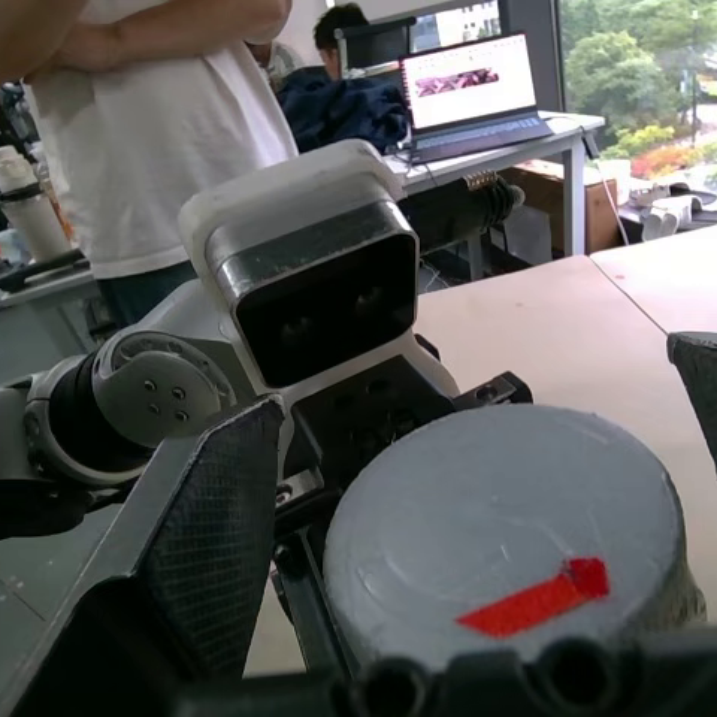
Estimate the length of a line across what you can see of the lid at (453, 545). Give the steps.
True span: about 4.9 cm
Endpoints: (324, 573), (678, 497)
Span in pixels = sqrt((678 - 324)^2 + (573 - 497)^2) = 362 px
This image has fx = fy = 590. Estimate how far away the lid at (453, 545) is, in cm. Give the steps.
Distance from the camera = focal length * true span / span in pixels = 590 * 4.9 / 362 = 8.0 cm
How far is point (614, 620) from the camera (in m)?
0.071
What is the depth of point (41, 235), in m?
1.154
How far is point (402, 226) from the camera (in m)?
0.123
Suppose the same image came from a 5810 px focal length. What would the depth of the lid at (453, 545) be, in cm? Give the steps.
Distance from the camera = focal length * true span / span in pixels = 5810 * 4.9 / 362 = 78.6 cm
